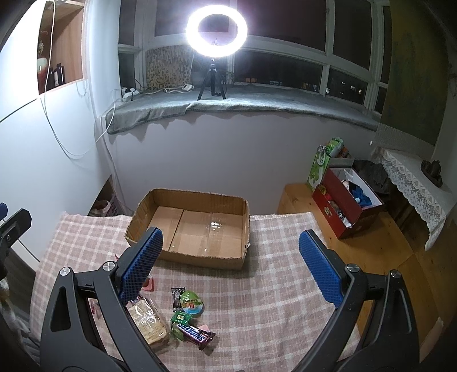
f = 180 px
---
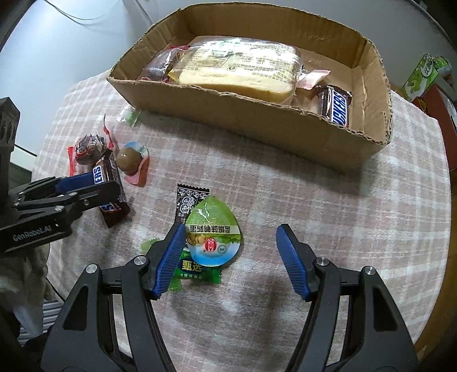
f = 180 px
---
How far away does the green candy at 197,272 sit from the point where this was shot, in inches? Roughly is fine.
Somewhere near 5 inches.
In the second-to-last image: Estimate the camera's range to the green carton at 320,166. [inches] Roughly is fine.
About 33 inches from the camera.
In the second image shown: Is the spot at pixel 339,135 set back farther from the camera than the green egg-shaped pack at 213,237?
No
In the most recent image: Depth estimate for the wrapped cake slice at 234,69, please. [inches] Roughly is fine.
5 inches from the camera.
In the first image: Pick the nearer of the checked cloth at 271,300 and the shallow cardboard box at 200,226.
The checked cloth sits closer.
